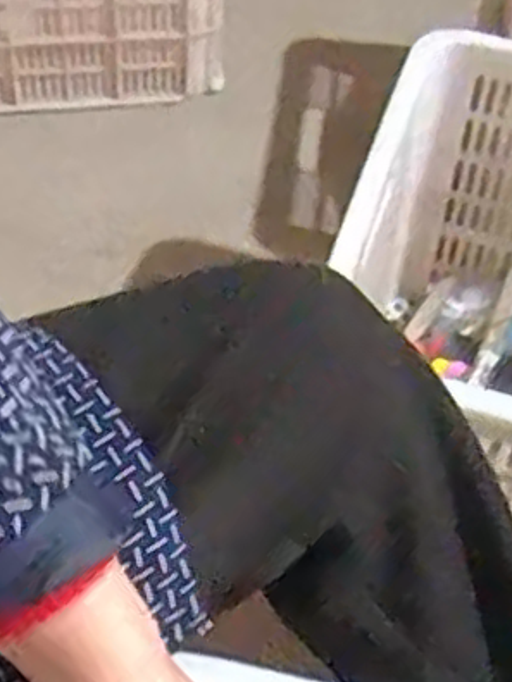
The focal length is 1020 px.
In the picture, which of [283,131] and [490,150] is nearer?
[490,150]

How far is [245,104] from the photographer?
4.252ft

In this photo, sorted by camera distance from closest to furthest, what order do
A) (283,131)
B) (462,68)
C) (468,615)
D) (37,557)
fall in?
(37,557)
(468,615)
(462,68)
(283,131)

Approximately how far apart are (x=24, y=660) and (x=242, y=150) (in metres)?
0.921

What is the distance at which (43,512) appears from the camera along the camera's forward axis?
369 mm

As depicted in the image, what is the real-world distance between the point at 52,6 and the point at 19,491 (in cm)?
93.6

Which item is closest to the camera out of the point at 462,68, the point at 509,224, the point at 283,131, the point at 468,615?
the point at 468,615

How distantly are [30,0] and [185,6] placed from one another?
185 millimetres

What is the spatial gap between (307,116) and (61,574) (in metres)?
0.955

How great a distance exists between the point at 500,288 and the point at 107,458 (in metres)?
0.658

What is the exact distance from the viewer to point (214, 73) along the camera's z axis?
127.9 centimetres

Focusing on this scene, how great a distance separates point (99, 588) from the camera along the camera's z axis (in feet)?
1.287

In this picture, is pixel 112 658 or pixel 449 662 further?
pixel 449 662

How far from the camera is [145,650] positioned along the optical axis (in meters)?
0.400

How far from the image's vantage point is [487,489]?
57.1 cm

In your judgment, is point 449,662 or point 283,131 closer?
point 449,662

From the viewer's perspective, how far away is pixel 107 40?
1.200 metres

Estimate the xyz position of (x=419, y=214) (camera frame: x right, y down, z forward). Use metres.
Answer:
(0.158, -0.122, 0.978)

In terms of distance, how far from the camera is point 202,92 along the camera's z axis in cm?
129.1

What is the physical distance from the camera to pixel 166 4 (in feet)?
3.879

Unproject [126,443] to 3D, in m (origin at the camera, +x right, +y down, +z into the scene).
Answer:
(-0.058, 0.045, 0.462)

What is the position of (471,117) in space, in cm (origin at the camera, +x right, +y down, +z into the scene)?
(19.6, -20.3, 91.2)

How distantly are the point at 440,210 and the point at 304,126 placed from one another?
304 millimetres
